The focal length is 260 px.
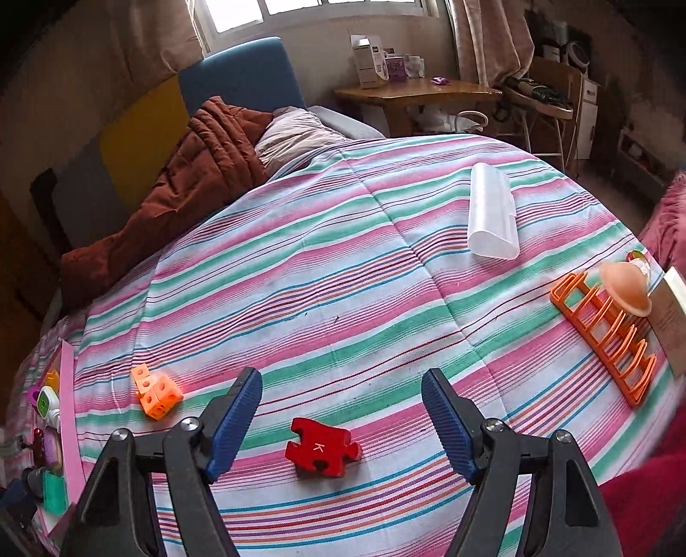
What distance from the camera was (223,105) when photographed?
1.386 feet

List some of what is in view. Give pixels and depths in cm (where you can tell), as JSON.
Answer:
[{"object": "translucent plastic case", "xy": [491, 214], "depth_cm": 21.6}, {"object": "peach suction cup", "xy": [626, 291]}, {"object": "wooden side table", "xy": [412, 92], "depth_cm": 61.2}, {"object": "striped bedspread", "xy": [343, 279], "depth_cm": 24.1}, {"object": "orange slotted rack", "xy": [609, 339]}]

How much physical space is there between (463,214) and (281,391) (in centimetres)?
25.2

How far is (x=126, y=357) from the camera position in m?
0.239

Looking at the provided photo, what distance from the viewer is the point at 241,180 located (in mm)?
391

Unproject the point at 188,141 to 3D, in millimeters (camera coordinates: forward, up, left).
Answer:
(393, 317, 306)

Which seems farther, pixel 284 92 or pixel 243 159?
pixel 284 92

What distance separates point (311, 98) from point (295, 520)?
1.264 metres

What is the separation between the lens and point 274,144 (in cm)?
47.1

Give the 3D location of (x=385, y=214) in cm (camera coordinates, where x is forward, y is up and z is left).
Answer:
(28.6, 9.7, -5.1)

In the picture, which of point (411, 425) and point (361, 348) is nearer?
point (411, 425)

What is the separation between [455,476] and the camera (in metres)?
0.121

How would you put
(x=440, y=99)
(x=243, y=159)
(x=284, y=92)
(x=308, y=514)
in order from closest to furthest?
(x=308, y=514)
(x=243, y=159)
(x=440, y=99)
(x=284, y=92)

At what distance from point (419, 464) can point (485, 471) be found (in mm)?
97

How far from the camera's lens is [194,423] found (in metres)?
0.069

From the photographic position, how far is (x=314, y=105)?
907 mm

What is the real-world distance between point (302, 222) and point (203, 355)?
18.9cm

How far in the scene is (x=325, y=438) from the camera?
0.475ft
